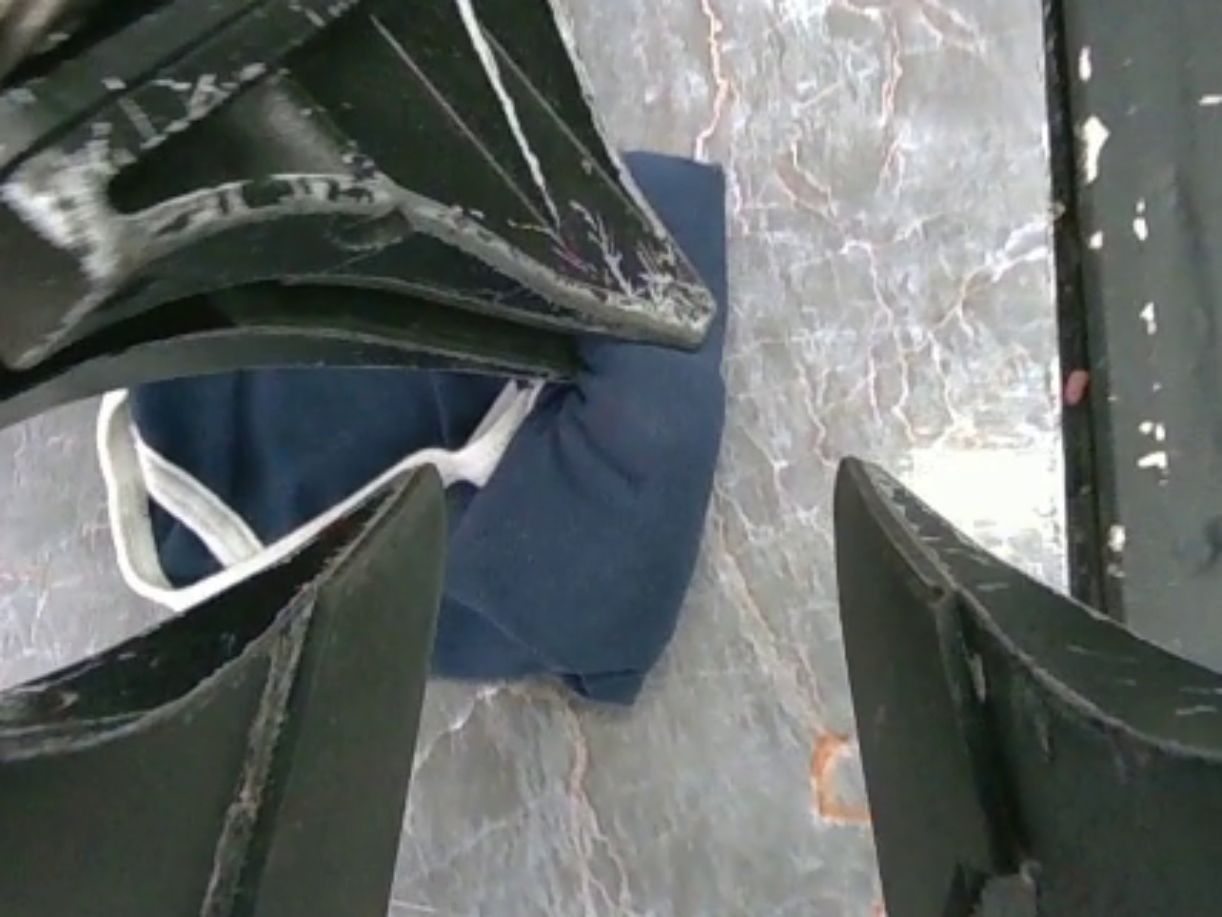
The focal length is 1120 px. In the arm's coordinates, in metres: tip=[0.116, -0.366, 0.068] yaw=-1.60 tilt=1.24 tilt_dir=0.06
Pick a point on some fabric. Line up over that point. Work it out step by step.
Fabric: pixel (578, 541)
Going straight down, the gripper lands at: (726, 548)
Offset right in the image ≈ -0.021 m
Offset up in the image ≈ -0.001 m
Image right, in the arm's axes = (cos(yaw), sin(yaw)) = (cos(-1.60), sin(-1.60)) = (-0.029, -1.000)
Image up, in the arm's axes = (-sin(yaw), cos(yaw)) = (1.000, -0.029)
Move = offset right * image right + offset up * image up = -0.021 * (-0.029, -1.000) + (-0.001) * (1.000, -0.029) = (0.000, 0.021) m
Goal = tip + move = (0.116, -0.366) + (0.000, 0.021) = (0.116, -0.345) m
Length of the move = sqrt(0.000^2 + 0.021^2) = 0.021 m
Lined up before moving (within 0.02 m)? 0.021 >= 0.02, so no
